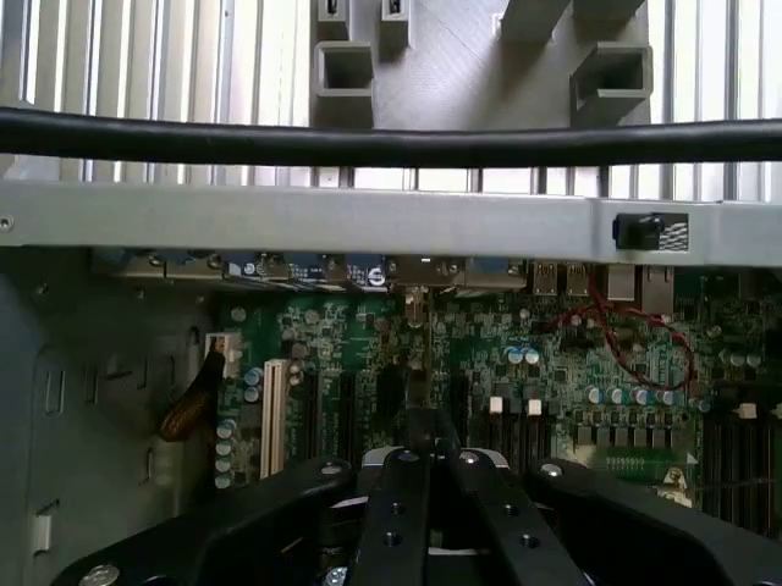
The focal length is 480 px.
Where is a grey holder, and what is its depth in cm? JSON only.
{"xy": [612, 79], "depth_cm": 27.7}
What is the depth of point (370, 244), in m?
0.121
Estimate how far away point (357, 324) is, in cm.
27.4
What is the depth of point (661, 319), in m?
0.269
